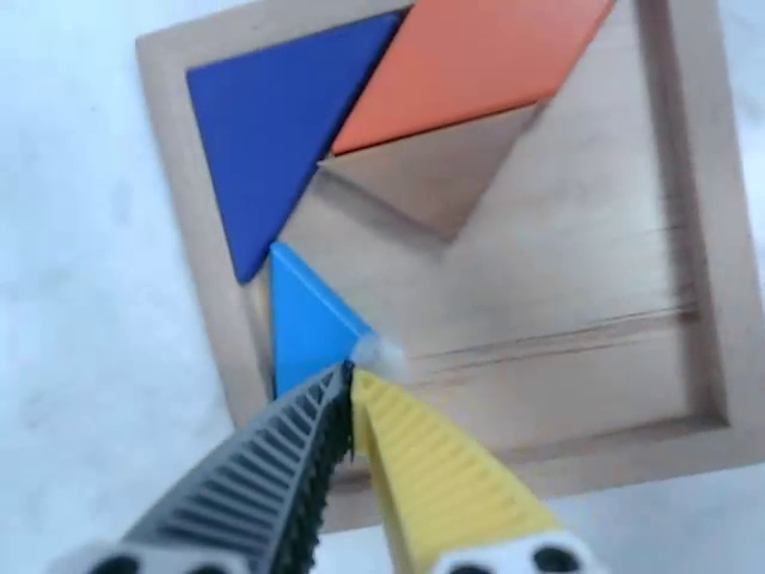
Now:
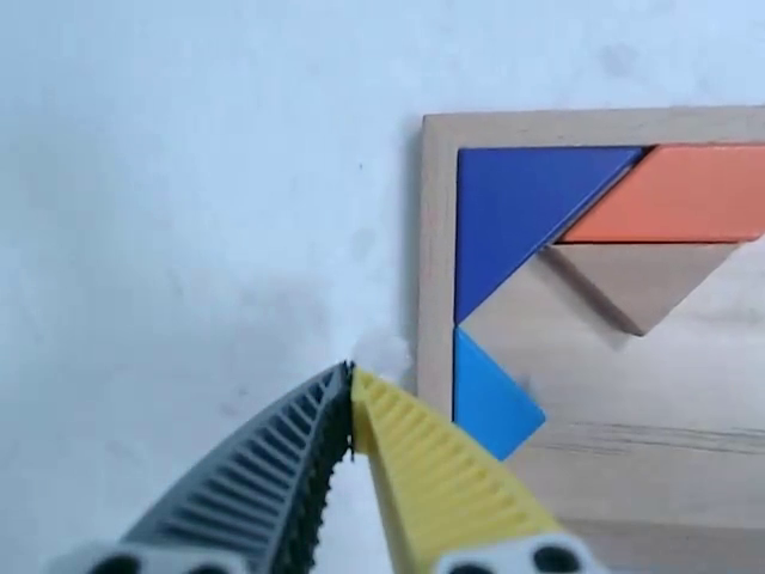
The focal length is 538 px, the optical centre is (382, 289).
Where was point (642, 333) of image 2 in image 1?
[450, 238]
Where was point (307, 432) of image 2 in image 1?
on the gripper
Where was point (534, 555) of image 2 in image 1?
on the gripper
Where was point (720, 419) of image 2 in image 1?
[565, 316]
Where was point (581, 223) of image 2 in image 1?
[349, 124]
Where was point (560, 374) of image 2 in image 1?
[377, 308]
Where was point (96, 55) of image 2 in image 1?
out of view
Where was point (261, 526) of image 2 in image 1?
on the gripper
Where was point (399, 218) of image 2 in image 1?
[155, 169]
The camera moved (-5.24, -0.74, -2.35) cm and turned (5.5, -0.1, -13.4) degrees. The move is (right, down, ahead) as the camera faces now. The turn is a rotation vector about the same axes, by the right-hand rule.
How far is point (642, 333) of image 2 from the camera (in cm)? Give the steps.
In image 1: (450, 238)
Lens distortion: small
With the camera's turn undone = (450, 238) rotated by (-5.5, 0.1, 13.4) degrees = (455, 307)
Parallax in x = 455 - 642 = -187 px
Pixels from centre = 455 - 382 = 73 px
Depth = (focal length * move right - pixels from centre * move ahead) / parallax = (538 * (-5.24) - 73 * (-2.35)) / (-187) = (-2819.12 - (-171.55)) / (-187) = -2647.57 / (-187) = 14.2 cm
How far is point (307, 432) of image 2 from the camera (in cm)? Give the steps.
In image 1: it moves with the camera, so can't triangulate
Estimated depth ≈ 10.5 cm
